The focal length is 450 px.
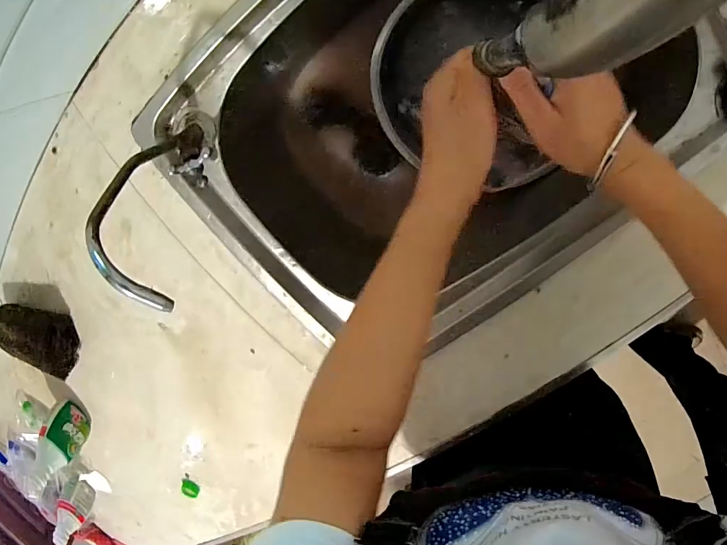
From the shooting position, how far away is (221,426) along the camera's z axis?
551 millimetres

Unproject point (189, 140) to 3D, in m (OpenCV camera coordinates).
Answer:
(-0.169, -0.118, 0.385)

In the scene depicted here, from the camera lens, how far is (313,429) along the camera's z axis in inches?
11.75

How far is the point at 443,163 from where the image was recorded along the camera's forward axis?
11.10 inches

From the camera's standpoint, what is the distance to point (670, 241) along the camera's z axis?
0.811ft

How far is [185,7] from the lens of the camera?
32.7cm

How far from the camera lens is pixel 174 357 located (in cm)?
50.3

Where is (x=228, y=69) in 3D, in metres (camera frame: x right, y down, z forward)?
(-0.131, -0.177, 0.361)

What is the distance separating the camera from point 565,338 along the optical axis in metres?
0.431

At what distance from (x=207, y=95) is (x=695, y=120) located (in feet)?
1.510

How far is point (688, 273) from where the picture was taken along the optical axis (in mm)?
245

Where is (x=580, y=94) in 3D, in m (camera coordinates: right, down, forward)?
(0.130, -0.112, 0.236)

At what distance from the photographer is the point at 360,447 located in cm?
29.2
